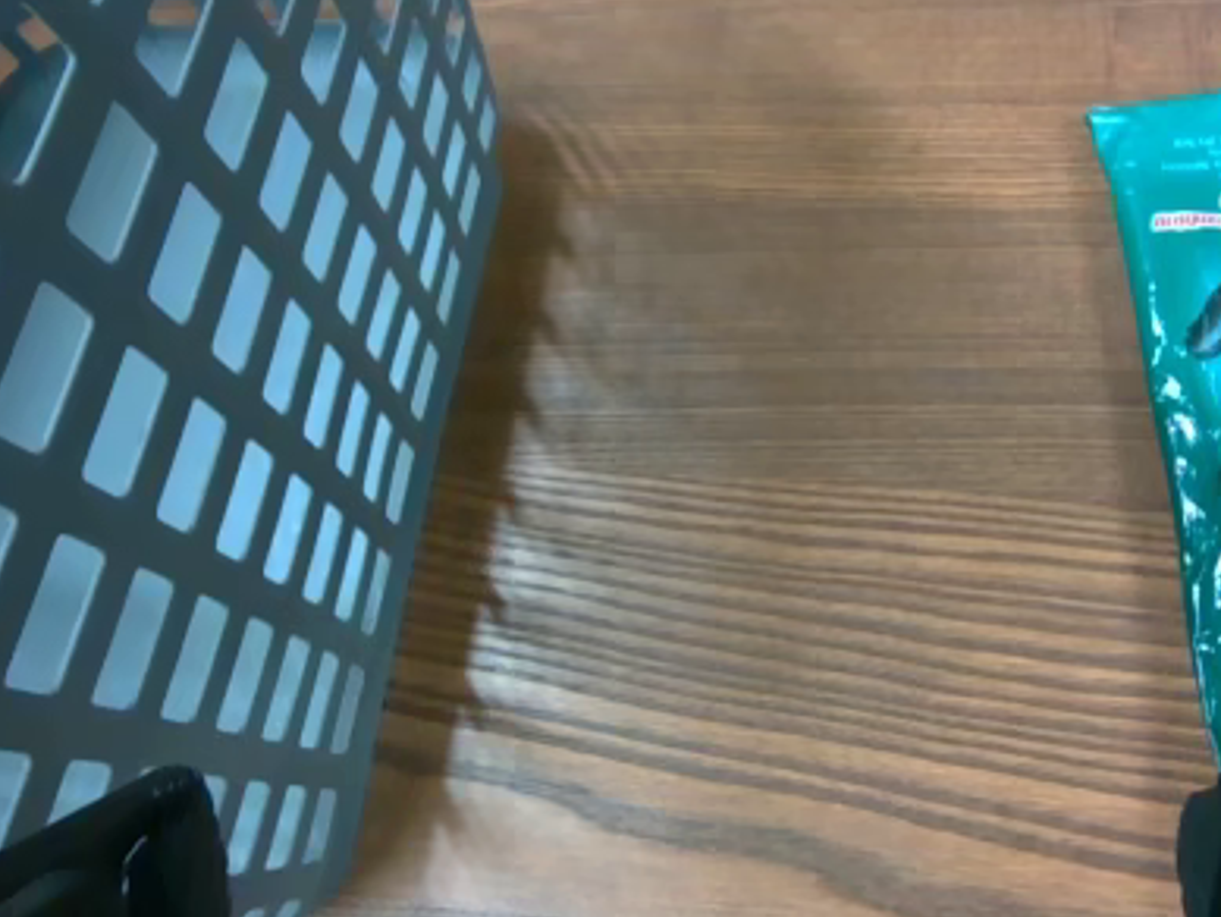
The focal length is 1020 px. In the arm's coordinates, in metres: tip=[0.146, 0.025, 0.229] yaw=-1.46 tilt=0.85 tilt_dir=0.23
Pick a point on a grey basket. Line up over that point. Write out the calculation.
Grey basket: at (105, 189)
Where the gripper would land: (819, 857)
Error right in the image ≈ -0.113 m
Error up in the image ≈ 0.106 m
Image right, in the arm's axes = (cos(yaw), sin(yaw)) = (cos(-1.46), sin(-1.46)) = (0.111, -0.994)
Image up, in the arm's axes = (-sin(yaw), cos(yaw)) = (0.994, 0.111)
Move = error right × image right + error up × image up = -0.113 × (0.111, -0.994) + 0.106 × (0.994, 0.111) = (0.093, 0.124) m
Goal = tip + move = (0.146, 0.025) + (0.093, 0.124) = (0.239, 0.149) m
Length of the move = √(0.093² + 0.124²) = 0.155 m
Lined up already (within 0.02 m)? 0.155 ≥ 0.02, so no
